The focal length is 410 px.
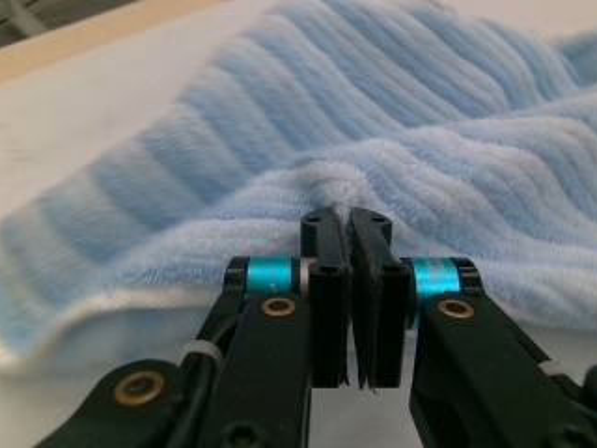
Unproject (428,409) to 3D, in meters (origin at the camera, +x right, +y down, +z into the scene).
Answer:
(0.023, 0.034, 0.073)

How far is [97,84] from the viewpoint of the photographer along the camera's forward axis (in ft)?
0.666

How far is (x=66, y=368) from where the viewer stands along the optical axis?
0.389 feet

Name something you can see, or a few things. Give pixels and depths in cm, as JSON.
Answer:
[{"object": "towel", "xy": [467, 159], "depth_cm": 14.3}]

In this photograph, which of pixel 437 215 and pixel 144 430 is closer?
pixel 144 430

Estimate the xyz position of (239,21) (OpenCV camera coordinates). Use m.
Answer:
(-0.034, -0.118, 0.235)

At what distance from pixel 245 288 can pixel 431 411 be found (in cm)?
4.2

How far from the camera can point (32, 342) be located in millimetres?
125

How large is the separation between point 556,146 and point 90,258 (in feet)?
0.553

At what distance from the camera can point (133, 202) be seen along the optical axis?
0.149 meters

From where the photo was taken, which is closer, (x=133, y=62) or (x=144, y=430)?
(x=144, y=430)

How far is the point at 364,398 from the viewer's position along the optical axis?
4.44 inches

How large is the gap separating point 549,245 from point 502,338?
84 mm

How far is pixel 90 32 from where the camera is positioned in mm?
242

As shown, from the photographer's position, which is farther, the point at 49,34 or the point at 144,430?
the point at 49,34

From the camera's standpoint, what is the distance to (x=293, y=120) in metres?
0.168

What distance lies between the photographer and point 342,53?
18.2 centimetres

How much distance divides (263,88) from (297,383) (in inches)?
5.54
